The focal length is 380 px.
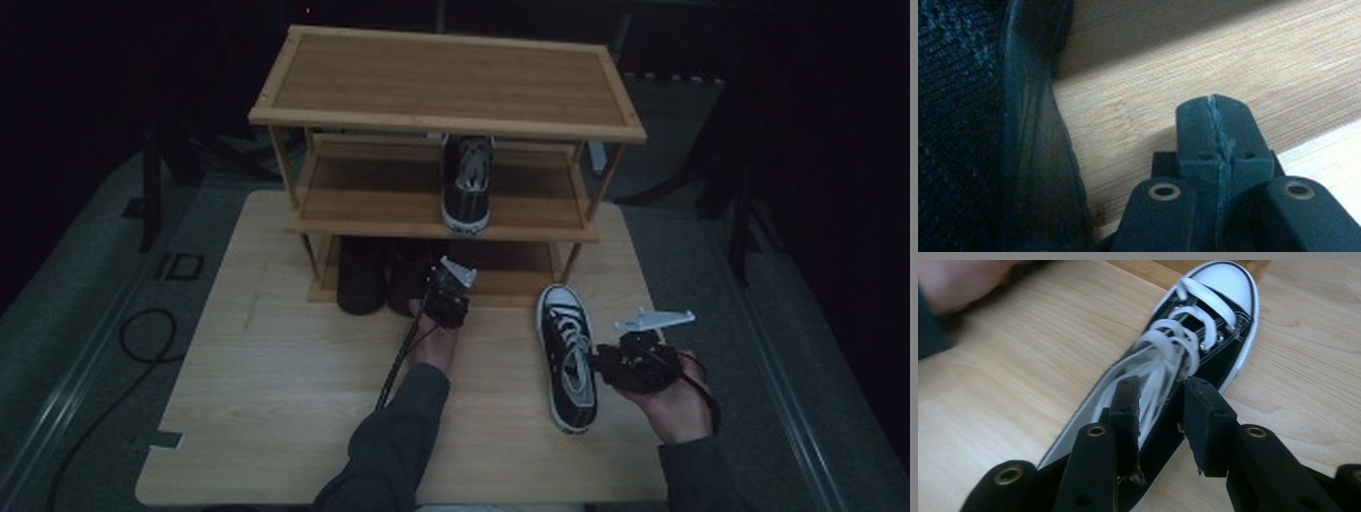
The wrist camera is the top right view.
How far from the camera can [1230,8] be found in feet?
0.485

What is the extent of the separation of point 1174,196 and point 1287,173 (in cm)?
5.1

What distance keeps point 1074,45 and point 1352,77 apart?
0.101 meters

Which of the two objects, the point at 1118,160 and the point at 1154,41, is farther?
the point at 1154,41

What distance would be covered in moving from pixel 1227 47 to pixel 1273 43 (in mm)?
17

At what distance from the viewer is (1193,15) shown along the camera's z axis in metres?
0.149

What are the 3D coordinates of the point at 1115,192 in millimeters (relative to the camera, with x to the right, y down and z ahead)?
(-6, 19, 109)

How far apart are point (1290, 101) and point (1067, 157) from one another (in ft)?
0.236

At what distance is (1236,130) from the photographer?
8.3 cm

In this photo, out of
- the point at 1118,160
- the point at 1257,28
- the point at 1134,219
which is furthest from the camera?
the point at 1257,28

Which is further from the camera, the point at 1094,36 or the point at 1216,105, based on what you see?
the point at 1094,36

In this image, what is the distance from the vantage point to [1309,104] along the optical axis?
0.118 meters

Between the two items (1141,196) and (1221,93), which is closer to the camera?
(1141,196)

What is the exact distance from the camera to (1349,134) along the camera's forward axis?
0.362 ft

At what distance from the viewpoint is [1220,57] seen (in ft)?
0.442

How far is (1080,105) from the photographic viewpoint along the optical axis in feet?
0.438

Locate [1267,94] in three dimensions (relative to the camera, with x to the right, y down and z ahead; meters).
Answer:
(0.042, -0.010, 0.123)

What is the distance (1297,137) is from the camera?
0.370 ft

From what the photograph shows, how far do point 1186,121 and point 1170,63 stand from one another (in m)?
0.053

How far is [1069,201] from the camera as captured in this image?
0.312 ft

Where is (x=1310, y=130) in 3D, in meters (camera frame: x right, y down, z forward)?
(0.053, 0.001, 0.114)

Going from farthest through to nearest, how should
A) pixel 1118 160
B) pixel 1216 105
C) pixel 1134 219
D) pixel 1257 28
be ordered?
pixel 1257 28 > pixel 1118 160 > pixel 1216 105 > pixel 1134 219
